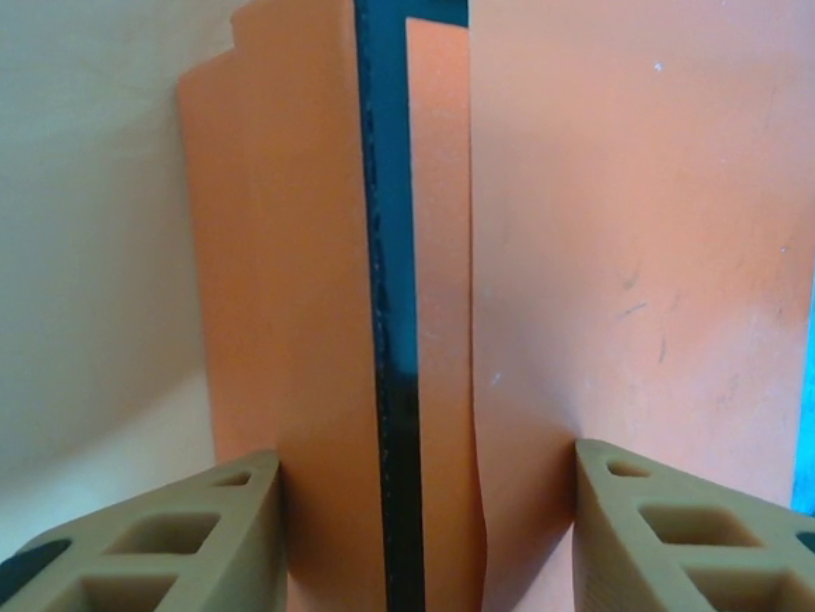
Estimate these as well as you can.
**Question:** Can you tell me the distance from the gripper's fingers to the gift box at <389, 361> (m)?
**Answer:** approx 0.041 m

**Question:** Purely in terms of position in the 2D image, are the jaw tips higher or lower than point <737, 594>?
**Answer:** higher

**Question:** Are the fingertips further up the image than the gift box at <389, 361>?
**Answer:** no

